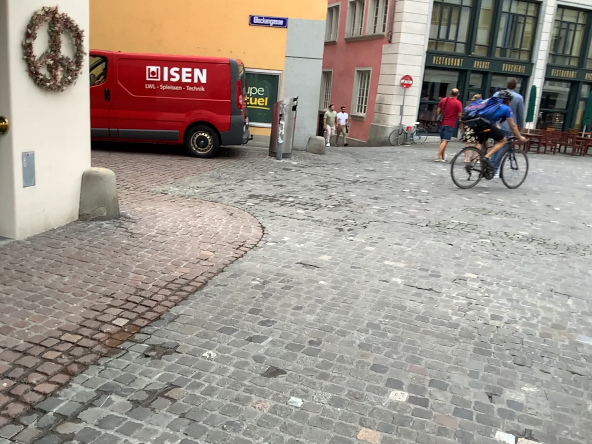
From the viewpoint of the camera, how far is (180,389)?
2.72 metres

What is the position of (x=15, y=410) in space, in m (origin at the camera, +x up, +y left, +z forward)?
(-0.84, 1.24, 2.46)

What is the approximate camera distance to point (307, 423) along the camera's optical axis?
2.49 metres

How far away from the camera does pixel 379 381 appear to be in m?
2.90

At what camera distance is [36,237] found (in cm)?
480

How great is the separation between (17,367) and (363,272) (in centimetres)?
267

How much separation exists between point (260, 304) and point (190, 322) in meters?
0.54

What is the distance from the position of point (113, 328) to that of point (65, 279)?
88 centimetres

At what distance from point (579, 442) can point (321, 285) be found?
2076mm

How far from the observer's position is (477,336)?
3521 millimetres

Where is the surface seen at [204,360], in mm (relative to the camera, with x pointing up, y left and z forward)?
(-741, 494, 3023)

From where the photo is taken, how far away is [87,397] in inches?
102

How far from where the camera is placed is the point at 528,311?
3980mm

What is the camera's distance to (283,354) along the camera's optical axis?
10.3ft

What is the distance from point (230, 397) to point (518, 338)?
1.88m

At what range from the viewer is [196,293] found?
3969 mm

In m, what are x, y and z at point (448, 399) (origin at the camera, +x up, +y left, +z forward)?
(-0.86, -0.74, 2.77)
